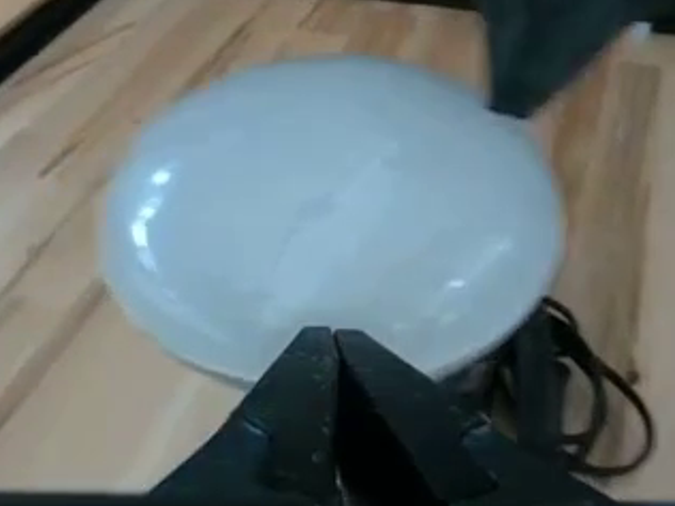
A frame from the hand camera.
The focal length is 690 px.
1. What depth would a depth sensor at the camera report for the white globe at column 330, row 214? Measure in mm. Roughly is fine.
around 137 mm
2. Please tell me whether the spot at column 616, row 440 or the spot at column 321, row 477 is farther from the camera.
the spot at column 616, row 440
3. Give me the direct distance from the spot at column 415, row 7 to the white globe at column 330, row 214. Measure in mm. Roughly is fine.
around 433 mm
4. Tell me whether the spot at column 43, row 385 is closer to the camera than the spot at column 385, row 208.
no
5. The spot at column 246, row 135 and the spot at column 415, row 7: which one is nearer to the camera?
the spot at column 246, row 135
